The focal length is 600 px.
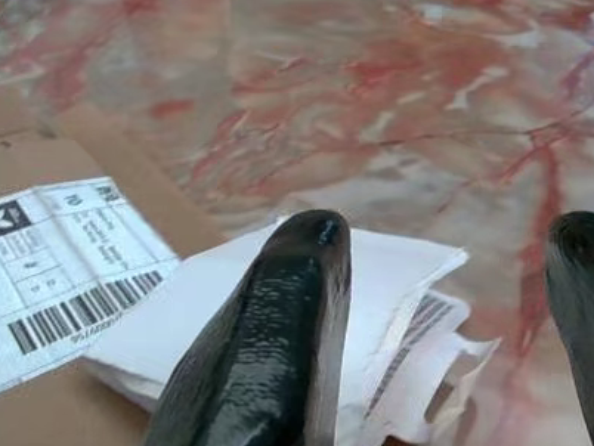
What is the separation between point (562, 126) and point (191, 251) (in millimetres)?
223

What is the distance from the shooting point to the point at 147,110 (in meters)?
0.35

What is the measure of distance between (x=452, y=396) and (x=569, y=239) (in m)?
0.10

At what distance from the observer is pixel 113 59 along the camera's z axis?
0.41 m

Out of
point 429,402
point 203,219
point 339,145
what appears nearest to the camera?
point 429,402

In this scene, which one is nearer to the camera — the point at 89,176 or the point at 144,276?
the point at 144,276

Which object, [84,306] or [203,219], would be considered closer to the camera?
[84,306]

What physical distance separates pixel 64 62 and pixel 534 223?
31.6 centimetres

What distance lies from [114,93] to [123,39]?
9.4 centimetres

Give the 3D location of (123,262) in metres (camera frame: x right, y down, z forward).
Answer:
(-0.063, 0.015, 0.230)

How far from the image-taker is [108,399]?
6.99 inches

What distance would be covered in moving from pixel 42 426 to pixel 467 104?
28.3cm

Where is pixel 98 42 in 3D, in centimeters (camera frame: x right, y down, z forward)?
(-13.7, -12.6, 44.3)

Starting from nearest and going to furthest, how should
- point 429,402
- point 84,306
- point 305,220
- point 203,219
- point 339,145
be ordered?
point 305,220 → point 429,402 → point 84,306 → point 203,219 → point 339,145

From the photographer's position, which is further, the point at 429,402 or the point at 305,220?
the point at 429,402

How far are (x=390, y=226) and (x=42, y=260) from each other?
0.448ft

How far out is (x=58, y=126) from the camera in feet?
1.07

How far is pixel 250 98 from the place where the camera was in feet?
1.20

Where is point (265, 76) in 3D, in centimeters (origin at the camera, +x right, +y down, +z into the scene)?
(-1.9, -9.3, 39.2)

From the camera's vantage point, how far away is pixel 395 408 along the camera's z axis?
0.504 ft

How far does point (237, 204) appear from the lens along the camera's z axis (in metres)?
0.28

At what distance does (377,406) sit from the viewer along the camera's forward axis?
0.15m

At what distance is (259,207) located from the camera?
0.897 feet
